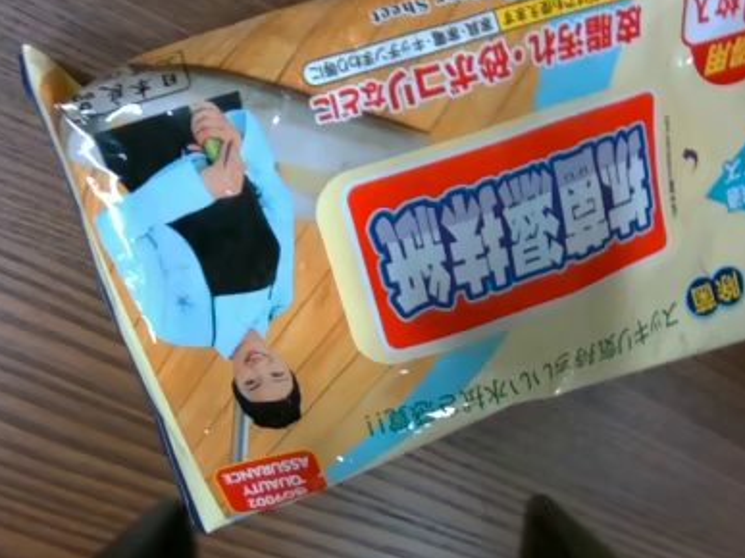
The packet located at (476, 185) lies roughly 3.4 in from the fingertips.
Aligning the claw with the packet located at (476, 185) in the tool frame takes 1.1 in to the right and 1.3 in up.
